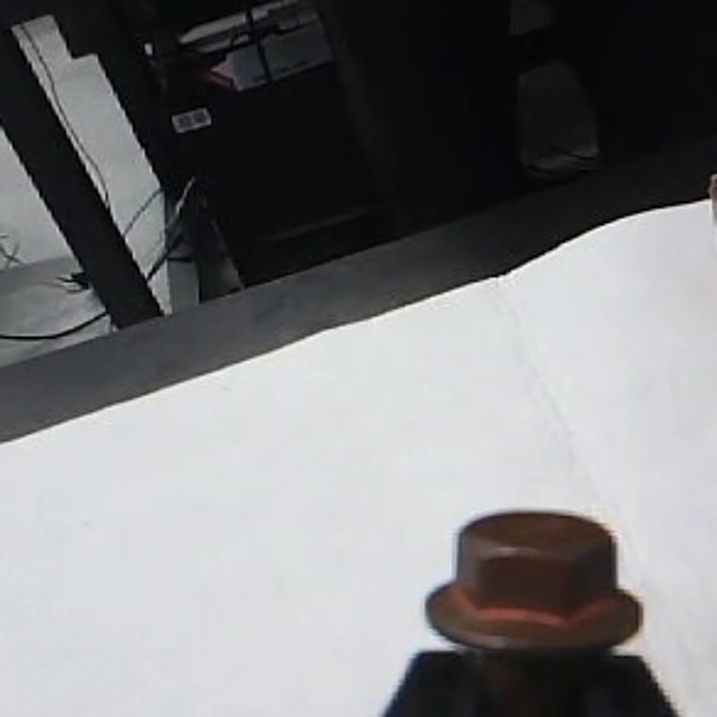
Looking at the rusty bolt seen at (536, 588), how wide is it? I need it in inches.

The span of the rusty bolt seen at (536, 588) from edge to edge is 0.6 inches.

